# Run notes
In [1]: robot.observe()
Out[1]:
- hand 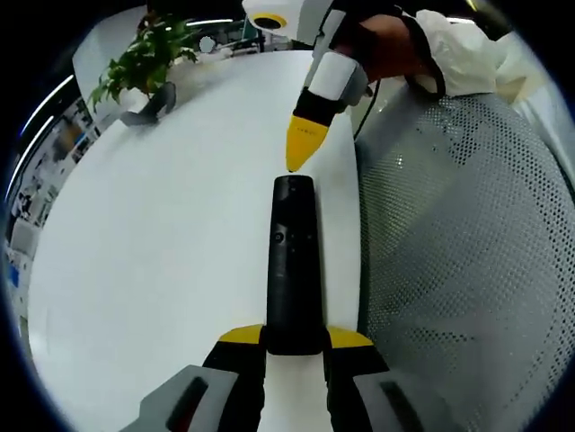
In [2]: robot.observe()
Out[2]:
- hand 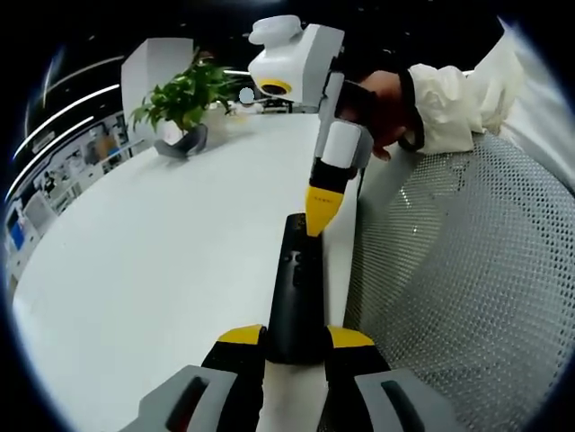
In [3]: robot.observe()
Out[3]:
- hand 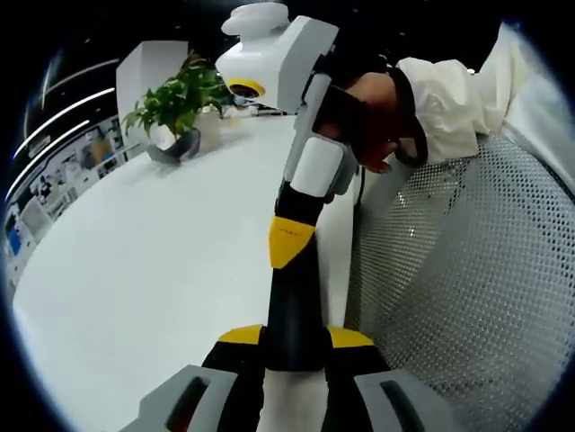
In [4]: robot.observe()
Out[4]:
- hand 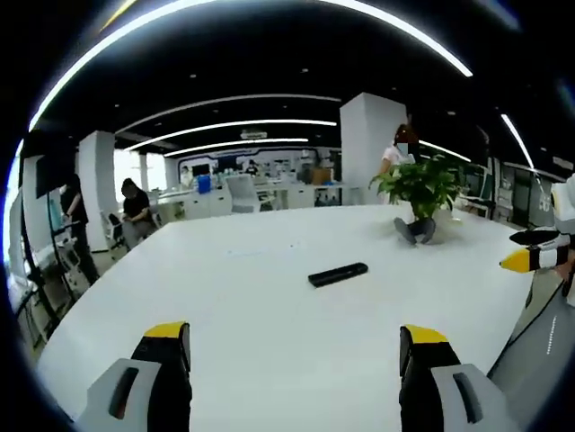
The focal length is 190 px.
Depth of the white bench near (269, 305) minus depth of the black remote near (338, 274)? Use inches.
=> -3.0
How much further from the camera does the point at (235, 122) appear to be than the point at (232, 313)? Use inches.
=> 136.1
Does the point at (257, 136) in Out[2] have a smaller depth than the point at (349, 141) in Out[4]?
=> Yep.
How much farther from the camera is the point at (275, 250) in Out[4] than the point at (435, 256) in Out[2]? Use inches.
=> 18.4
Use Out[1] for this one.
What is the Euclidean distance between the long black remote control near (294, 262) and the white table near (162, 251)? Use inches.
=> 5.3
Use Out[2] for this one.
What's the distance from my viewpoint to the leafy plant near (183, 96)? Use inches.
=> 15.0
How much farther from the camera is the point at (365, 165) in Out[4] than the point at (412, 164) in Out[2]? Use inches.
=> 104.1
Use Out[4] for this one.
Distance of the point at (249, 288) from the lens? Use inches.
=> 15.3
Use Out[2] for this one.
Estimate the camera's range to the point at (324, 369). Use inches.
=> 4.0
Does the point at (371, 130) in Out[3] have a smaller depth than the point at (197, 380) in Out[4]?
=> Yep.
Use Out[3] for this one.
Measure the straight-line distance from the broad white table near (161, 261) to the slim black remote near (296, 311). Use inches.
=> 6.5
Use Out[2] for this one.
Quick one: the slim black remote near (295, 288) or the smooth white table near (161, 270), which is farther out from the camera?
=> smooth white table
